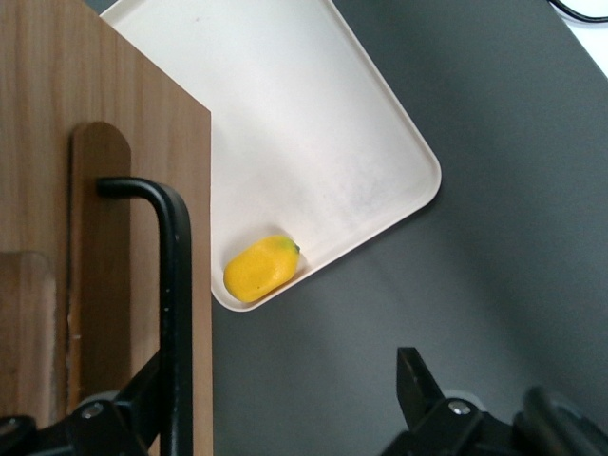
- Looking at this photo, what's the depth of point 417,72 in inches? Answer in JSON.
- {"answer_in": 14.3}
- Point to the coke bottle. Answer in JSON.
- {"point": null}
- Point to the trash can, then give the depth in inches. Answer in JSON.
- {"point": null, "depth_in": null}
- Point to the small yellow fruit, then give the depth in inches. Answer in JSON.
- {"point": [261, 267], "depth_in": 13.8}
